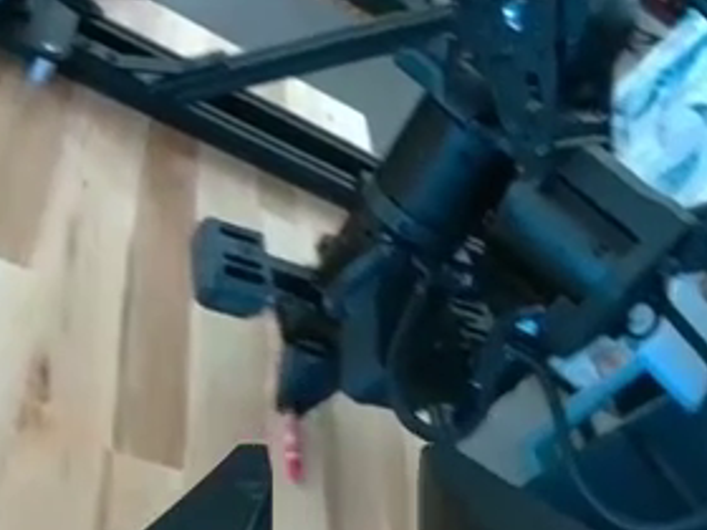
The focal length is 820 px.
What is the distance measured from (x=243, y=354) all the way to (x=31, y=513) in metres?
0.181

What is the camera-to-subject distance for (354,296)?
39.6cm

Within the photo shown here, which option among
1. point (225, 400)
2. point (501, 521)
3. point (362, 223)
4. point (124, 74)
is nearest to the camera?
point (501, 521)

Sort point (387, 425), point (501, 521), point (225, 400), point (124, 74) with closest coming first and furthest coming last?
point (501, 521)
point (225, 400)
point (387, 425)
point (124, 74)

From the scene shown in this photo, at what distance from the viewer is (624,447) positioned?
1.321 meters

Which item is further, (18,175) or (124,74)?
(124,74)

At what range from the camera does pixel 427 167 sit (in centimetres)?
38.0

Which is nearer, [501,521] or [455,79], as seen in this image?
[501,521]

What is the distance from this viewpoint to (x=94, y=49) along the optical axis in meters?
0.590

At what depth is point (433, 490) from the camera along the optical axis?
0.308 feet

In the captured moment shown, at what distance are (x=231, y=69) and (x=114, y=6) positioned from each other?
145 millimetres

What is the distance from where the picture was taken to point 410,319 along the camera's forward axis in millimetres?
381

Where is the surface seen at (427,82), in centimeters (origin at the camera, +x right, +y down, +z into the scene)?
(3.2, -8.2, 38.4)

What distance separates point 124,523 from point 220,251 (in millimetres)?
137

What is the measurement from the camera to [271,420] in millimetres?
472

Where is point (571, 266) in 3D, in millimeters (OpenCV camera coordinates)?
(90, 1, 350)

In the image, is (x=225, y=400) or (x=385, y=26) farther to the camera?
(x=385, y=26)

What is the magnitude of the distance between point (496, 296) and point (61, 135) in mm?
321

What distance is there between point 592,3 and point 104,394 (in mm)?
286

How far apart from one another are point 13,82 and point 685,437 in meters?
1.139

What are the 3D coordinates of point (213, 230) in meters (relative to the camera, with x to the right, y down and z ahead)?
(-0.070, -0.016, 0.403)

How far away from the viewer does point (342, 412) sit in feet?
1.685

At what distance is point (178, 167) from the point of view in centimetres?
59.4
